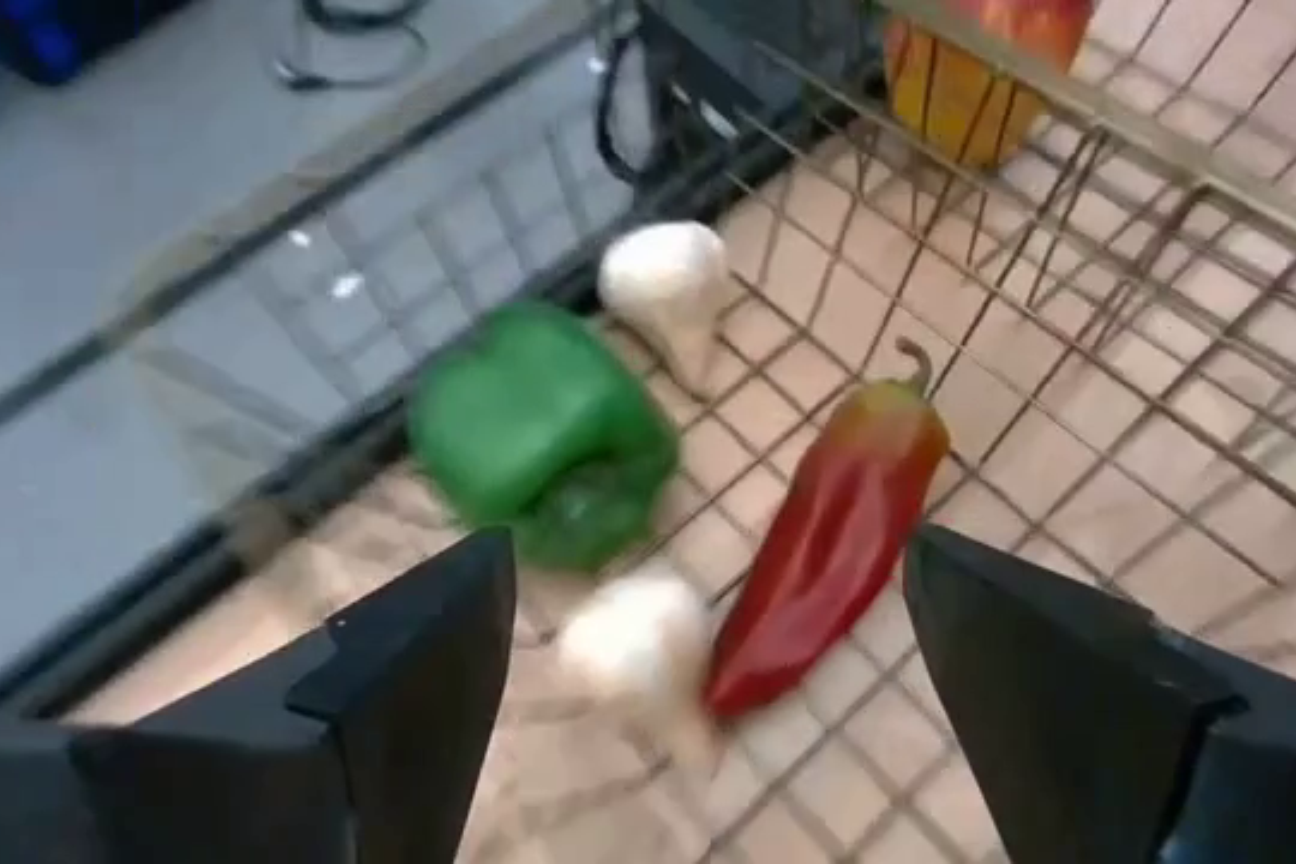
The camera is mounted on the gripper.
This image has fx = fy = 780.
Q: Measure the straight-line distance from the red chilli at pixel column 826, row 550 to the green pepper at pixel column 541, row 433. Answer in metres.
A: 0.095 metres.
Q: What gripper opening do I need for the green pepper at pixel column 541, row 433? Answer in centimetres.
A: 8.4 centimetres.
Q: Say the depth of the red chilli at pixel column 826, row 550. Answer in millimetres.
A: 241 millimetres.
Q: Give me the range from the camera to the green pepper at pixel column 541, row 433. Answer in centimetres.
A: 22.5 centimetres.
